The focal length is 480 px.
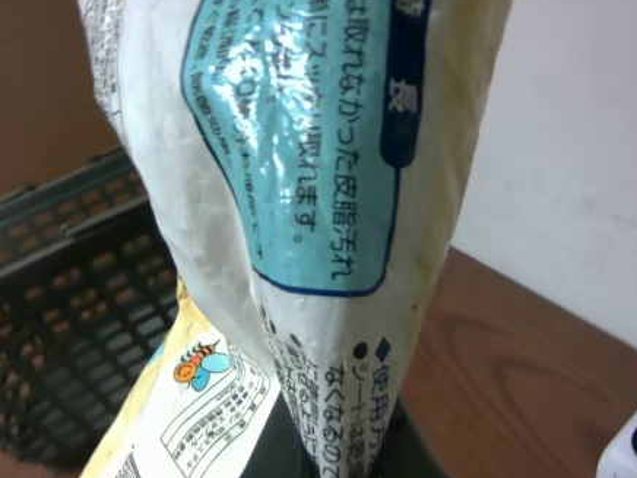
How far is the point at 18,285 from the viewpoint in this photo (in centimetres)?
43.2

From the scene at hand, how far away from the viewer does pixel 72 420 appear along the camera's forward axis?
529 millimetres

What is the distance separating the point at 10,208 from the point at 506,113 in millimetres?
632

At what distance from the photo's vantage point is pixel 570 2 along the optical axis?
0.343m

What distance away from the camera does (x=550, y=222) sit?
0.478m

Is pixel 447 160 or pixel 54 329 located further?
pixel 54 329

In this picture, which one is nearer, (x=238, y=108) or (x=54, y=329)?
(x=238, y=108)

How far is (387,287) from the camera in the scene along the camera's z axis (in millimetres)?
62

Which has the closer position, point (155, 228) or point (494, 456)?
point (494, 456)

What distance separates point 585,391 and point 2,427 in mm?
594

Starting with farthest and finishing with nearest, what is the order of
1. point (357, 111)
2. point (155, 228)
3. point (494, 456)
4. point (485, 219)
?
1. point (485, 219)
2. point (155, 228)
3. point (494, 456)
4. point (357, 111)

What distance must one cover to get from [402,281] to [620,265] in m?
0.440

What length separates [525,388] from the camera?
0.458m

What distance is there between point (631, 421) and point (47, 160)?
883 mm

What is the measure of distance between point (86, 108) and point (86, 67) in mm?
67

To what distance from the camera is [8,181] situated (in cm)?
80.4

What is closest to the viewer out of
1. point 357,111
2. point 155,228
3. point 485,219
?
point 357,111

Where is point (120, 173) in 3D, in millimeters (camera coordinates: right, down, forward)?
(-276, -92, 663)

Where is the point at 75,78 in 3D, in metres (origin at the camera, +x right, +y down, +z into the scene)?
(-0.402, -0.266, 0.786)

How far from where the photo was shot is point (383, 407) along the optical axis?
0.216 ft

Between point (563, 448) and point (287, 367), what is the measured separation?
0.424 meters

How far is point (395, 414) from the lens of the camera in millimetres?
73

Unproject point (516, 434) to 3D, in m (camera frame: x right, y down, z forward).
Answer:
(0.179, 0.177, 0.422)
